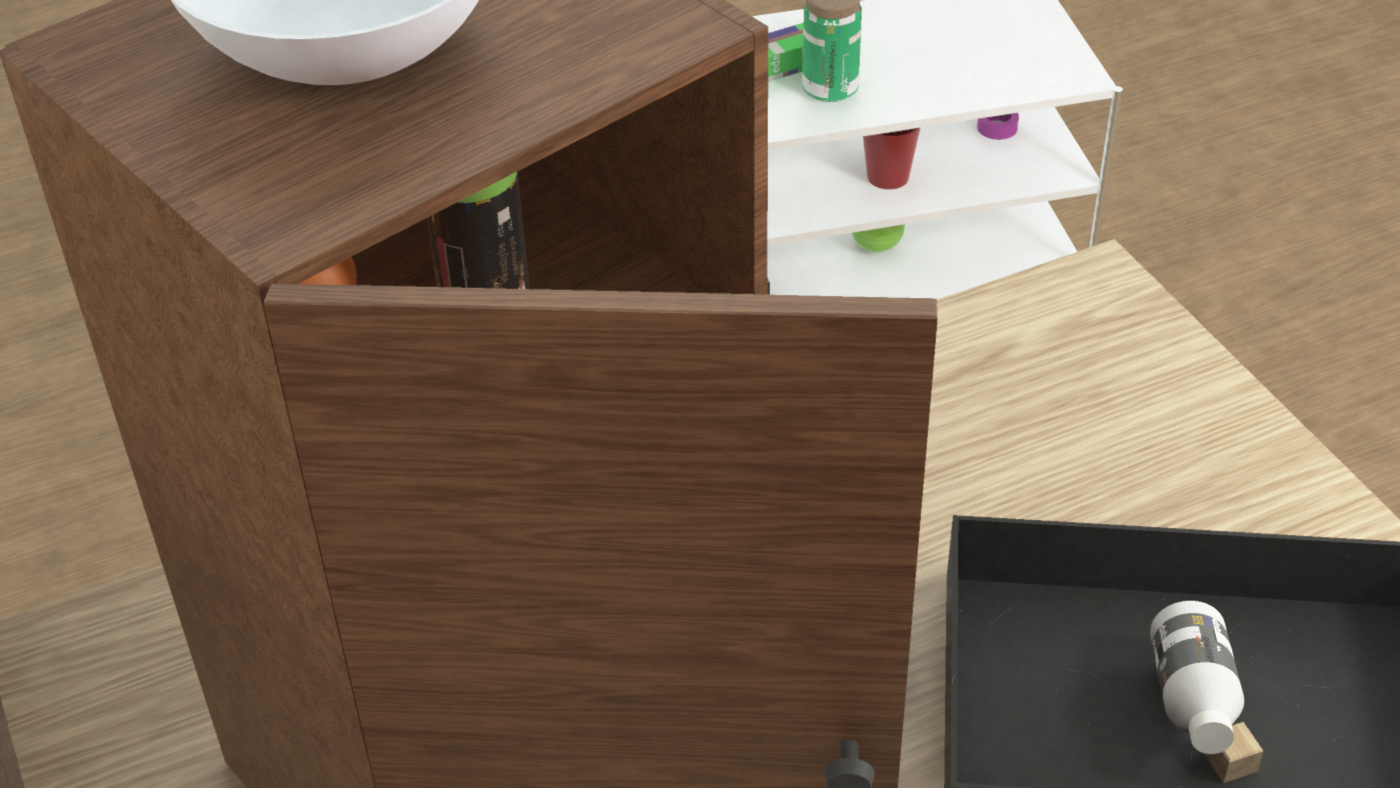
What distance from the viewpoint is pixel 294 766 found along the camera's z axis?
4.259ft

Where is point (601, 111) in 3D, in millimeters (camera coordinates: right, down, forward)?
(-50, -143, 983)

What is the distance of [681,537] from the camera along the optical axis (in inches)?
38.34

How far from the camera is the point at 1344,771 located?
1.443 metres

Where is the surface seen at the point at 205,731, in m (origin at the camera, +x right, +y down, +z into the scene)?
(-0.382, 0.260, 1.495)

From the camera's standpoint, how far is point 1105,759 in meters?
1.455

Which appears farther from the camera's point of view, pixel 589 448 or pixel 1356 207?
pixel 1356 207

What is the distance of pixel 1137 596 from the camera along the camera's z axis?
1.570 meters

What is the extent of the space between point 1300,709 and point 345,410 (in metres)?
0.874

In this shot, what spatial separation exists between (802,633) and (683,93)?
1.047 feet

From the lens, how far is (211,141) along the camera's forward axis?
971mm

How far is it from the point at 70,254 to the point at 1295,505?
3.378 feet

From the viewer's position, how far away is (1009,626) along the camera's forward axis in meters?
1.550

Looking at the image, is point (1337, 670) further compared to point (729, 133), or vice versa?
point (1337, 670)

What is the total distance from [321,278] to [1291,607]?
2.776 ft

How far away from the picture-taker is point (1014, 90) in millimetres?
2274

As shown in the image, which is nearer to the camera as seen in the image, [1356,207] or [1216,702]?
[1216,702]
